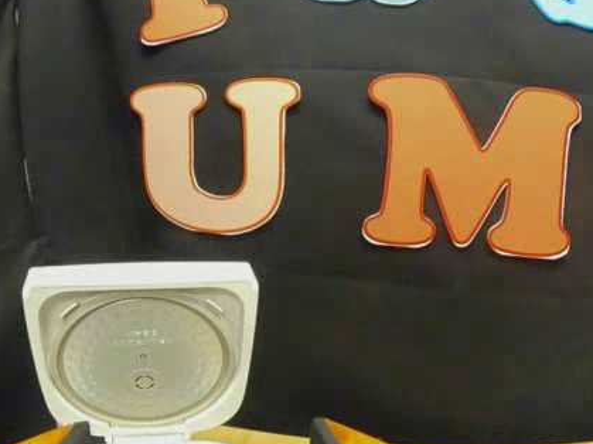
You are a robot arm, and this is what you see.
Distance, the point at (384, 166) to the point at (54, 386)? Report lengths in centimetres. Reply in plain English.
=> The straight-line distance between the point at (384, 166) and the point at (54, 386) is 56.9 centimetres.
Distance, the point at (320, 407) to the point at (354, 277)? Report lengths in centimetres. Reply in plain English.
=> The straight-line distance between the point at (320, 407) and the point at (354, 277) is 29.0 centimetres.
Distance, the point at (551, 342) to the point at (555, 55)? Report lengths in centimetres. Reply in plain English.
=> The straight-line distance between the point at (551, 342) and the point at (555, 55) is 51.1 centimetres.
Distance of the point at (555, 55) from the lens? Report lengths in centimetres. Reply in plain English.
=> Looking through the camera, the point at (555, 55) is about 57.9 centimetres away.
